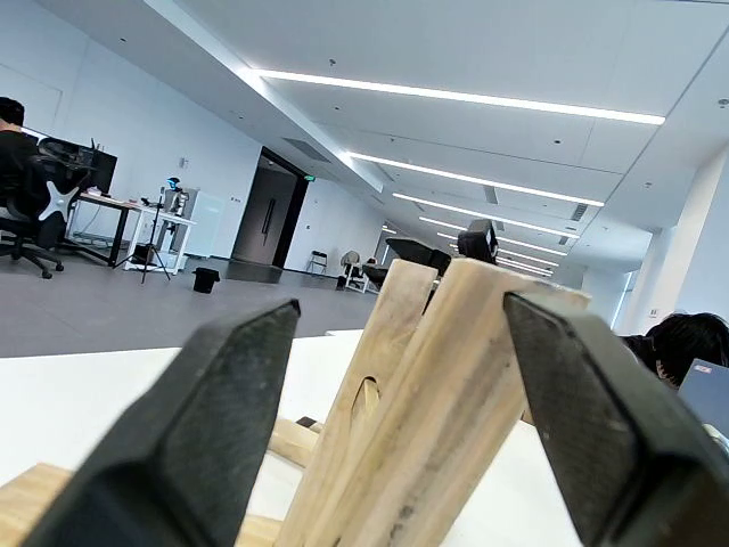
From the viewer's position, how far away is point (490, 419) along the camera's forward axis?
0.108 meters

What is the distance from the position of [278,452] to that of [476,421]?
0.293 metres

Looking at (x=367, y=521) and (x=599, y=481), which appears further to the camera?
(x=367, y=521)

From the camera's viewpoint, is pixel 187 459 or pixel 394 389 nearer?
pixel 187 459

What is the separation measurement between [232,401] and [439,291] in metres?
0.067

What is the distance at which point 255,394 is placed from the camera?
0.074m

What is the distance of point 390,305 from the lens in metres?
0.180

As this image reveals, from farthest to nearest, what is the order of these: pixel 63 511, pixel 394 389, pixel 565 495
pixel 394 389
pixel 565 495
pixel 63 511

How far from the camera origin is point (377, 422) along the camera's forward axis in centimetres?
12.0

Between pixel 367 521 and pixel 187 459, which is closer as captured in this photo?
pixel 187 459

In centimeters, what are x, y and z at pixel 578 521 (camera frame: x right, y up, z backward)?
(3.6, -4.2, -6.3)

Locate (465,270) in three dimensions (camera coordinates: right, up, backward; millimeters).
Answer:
(25, 6, -101)

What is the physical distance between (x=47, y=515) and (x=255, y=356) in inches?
1.51

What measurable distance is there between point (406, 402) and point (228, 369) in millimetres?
66

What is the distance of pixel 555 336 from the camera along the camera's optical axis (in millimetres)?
69

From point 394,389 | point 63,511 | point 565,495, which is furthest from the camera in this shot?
point 394,389

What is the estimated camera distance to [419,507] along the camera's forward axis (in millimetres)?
121

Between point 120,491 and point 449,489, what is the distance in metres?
0.103

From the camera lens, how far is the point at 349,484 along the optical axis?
0.417 feet

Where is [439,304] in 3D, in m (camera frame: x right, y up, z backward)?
(0.018, -0.004, -0.106)

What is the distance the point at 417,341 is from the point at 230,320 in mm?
58

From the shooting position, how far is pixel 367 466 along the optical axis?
12.5cm

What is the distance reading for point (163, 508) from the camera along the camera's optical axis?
0.163ft
